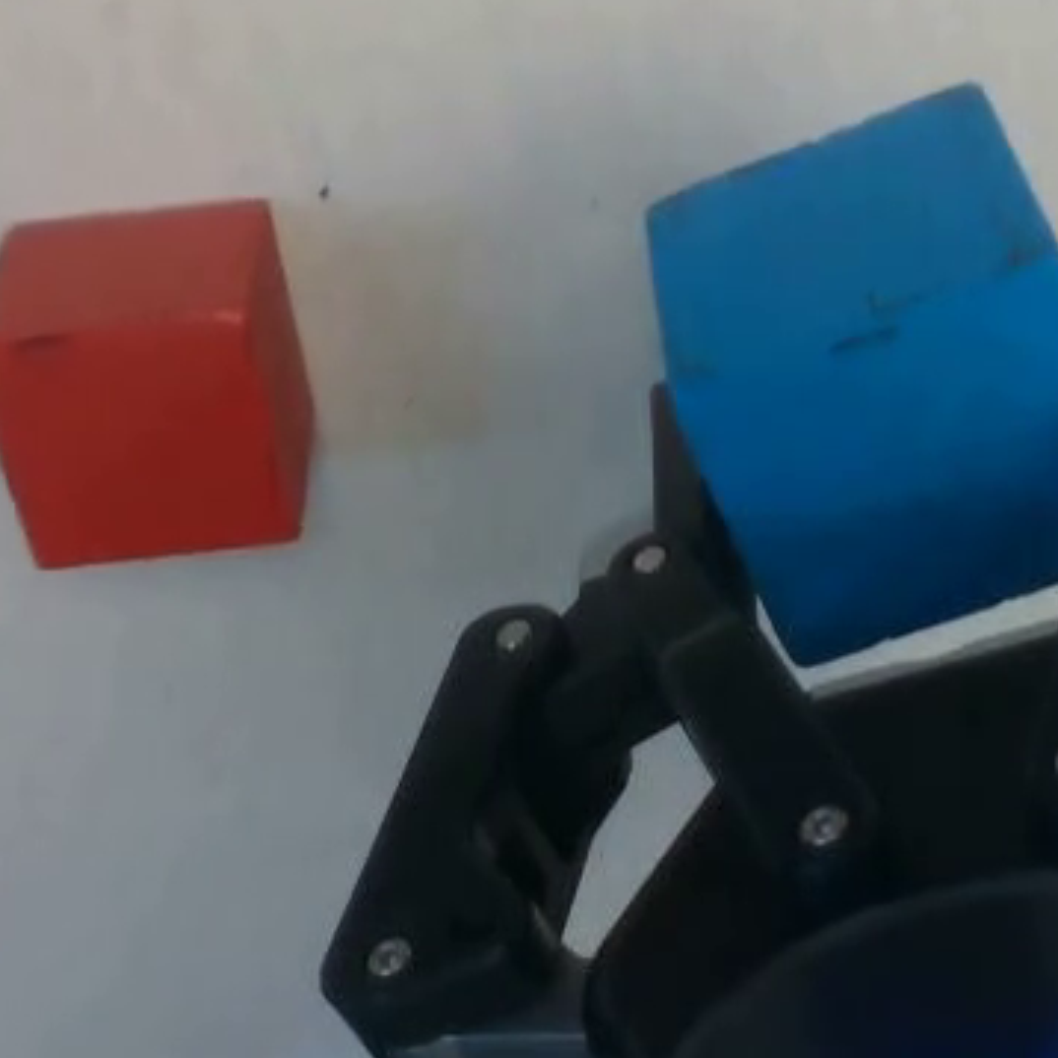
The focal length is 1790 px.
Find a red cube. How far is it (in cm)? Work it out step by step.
Location: (143, 379)
Endpoints: (117, 215), (155, 555)
Size in the image = sqrt((155 - 117)^2 + (555 - 215)^2) = 342 px
Actual size: about 6.5 cm
Distance = focal length * actual size / size in the image = 1790 * 6.5 / 342 = 34.0 cm
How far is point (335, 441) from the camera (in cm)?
38.2
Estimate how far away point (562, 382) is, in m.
0.38
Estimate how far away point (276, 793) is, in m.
0.44
